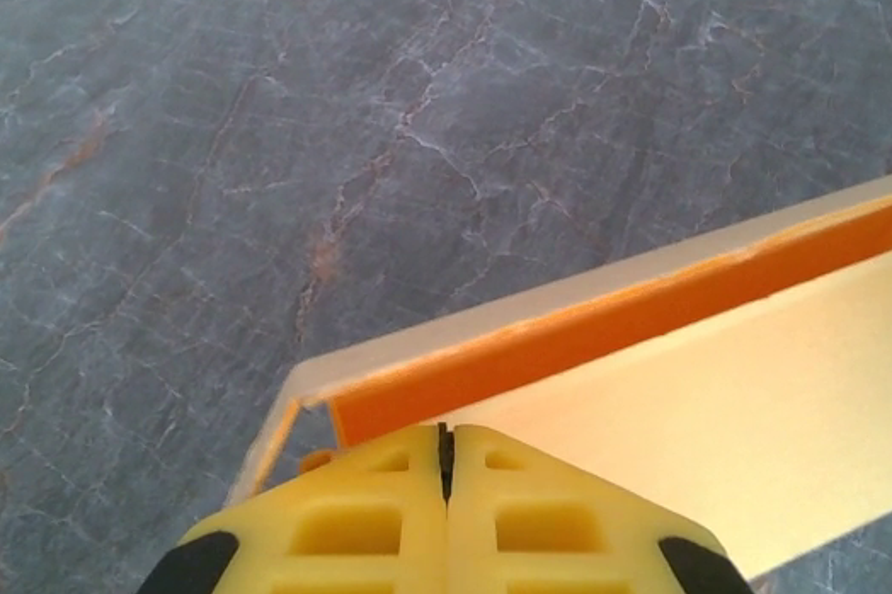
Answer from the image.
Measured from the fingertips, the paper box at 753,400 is 6.2 cm away.
